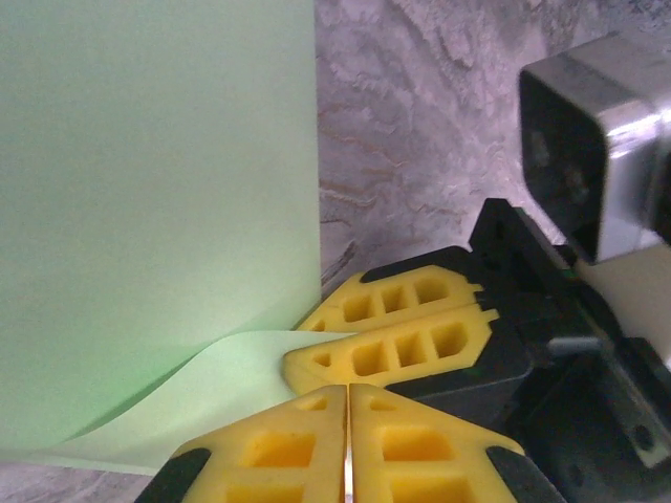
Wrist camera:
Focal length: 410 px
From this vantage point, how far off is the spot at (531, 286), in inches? 5.1 in
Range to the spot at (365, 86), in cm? 14.9 cm
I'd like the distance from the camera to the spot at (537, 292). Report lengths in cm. 12.4 cm
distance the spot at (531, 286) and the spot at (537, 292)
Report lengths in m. 0.006 m
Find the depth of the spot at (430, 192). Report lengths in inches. 7.8 in
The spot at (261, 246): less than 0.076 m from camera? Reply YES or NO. NO
